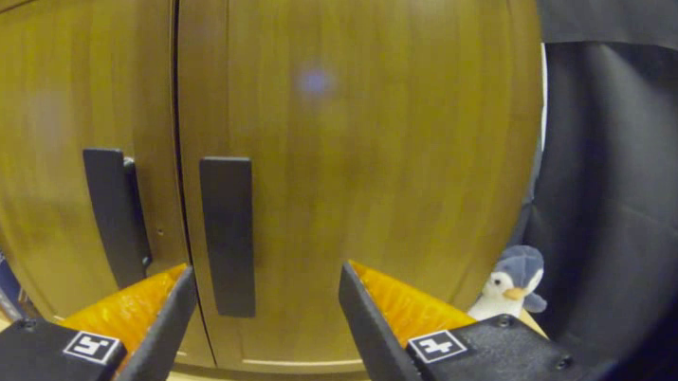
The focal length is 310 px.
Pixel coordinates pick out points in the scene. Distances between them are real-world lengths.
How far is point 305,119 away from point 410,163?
0.256ft

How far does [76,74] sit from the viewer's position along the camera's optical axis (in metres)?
0.137

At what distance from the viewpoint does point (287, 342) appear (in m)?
0.282

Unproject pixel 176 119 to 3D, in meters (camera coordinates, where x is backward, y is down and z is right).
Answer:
(-0.171, -0.051, -0.105)

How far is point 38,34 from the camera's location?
0.368 feet

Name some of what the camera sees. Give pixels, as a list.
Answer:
- small penguin toy [511,281]

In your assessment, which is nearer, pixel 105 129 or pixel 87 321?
pixel 87 321

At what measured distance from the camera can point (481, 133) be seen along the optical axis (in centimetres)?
20.1

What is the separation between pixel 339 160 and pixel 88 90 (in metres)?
0.187

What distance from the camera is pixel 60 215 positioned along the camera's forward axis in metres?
0.180

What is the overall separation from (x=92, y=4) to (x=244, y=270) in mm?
250

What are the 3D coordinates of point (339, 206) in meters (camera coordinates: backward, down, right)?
(-0.209, 0.012, 0.000)

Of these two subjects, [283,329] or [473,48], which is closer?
[473,48]

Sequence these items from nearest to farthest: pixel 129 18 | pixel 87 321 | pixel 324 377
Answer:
pixel 87 321 → pixel 129 18 → pixel 324 377

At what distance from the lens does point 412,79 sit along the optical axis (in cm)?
17.7

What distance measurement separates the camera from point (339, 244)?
22.4cm

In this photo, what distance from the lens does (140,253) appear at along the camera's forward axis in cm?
17.2

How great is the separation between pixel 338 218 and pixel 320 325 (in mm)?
140
